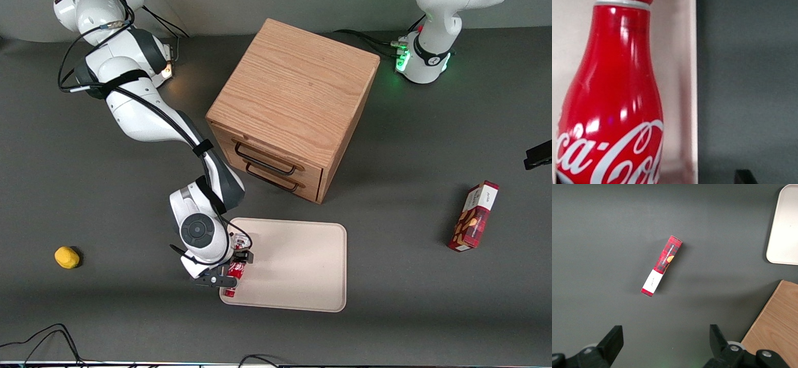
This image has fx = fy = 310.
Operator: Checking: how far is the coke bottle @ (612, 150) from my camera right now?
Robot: 13.3 cm
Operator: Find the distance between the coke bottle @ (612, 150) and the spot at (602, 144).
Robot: 0.5 cm
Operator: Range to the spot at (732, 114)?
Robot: 19.0 cm
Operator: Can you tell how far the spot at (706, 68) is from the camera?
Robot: 18.6 cm
